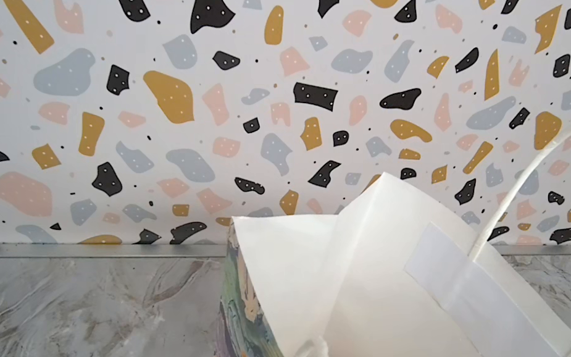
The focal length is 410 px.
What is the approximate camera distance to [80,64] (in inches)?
17.53

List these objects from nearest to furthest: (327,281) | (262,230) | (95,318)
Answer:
1. (262,230)
2. (327,281)
3. (95,318)

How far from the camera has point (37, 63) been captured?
43.8 centimetres

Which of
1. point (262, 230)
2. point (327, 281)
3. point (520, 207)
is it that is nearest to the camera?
point (262, 230)

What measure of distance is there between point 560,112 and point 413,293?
46.0cm

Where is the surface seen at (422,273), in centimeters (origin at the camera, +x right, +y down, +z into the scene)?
(8.4, 5.5, 24.2)

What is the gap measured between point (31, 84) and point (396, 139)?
0.413 m

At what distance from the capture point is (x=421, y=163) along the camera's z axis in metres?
0.580

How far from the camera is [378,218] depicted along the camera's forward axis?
0.814 ft

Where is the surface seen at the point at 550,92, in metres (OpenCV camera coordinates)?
(0.348, -0.100, 0.549)

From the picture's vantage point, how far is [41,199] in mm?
515

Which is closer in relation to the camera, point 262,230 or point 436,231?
point 262,230

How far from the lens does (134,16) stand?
1.414 ft

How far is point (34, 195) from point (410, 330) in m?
0.461

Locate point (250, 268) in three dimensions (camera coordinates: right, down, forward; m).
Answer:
(-0.017, 0.044, 0.209)

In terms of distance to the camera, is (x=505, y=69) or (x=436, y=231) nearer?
(x=436, y=231)

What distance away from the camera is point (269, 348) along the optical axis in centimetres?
15.2

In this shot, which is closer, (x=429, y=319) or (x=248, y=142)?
(x=429, y=319)

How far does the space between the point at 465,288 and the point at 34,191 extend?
489mm

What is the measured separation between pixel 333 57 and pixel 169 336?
1.117 feet

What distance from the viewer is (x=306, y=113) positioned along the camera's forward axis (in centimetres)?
51.4

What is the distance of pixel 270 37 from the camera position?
0.462 metres

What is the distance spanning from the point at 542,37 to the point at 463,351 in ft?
1.392
